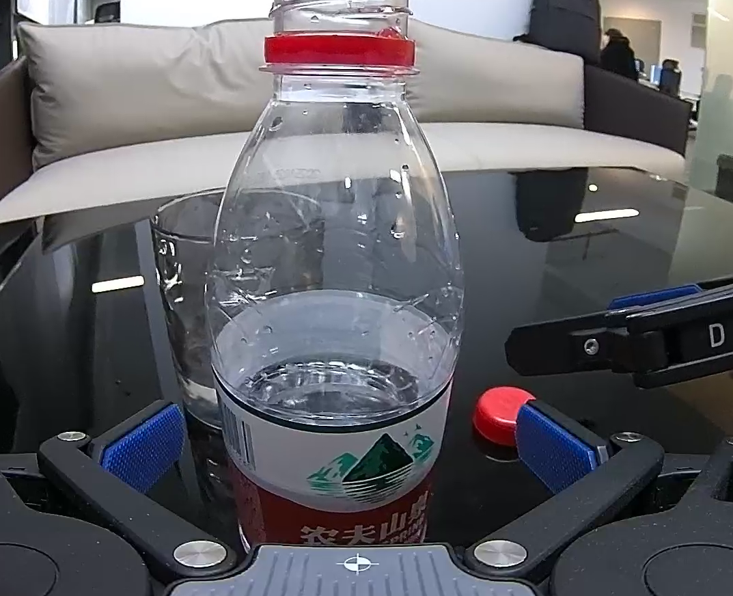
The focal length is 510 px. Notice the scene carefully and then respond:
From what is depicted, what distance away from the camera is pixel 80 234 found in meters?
0.456

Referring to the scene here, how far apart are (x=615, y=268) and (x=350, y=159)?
378mm

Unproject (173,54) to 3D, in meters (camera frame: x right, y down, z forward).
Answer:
(-0.484, -0.610, 1.105)

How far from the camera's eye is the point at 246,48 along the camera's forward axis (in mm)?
1184

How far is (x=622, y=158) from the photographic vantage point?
1303mm

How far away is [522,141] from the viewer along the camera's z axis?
1.265 meters

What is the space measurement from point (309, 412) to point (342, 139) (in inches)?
2.13

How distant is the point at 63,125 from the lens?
104.9 centimetres

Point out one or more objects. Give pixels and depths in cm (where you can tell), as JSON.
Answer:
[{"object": "clear plastic bottle", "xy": [335, 229]}, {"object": "beige sofa", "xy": [137, 92], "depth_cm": 109.0}]

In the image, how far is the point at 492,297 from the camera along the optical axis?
0.350 metres

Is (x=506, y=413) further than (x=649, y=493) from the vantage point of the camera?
Yes

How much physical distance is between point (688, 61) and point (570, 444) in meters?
4.523

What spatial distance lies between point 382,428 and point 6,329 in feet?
1.032

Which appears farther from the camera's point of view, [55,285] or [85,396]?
[55,285]

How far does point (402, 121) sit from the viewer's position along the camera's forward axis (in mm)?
97

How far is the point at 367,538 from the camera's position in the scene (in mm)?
116

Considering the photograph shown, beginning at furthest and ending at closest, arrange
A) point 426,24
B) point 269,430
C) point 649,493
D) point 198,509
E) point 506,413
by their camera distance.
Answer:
1. point 426,24
2. point 506,413
3. point 198,509
4. point 269,430
5. point 649,493

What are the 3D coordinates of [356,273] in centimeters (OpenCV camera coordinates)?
(-0.2, -0.5, 9.8)
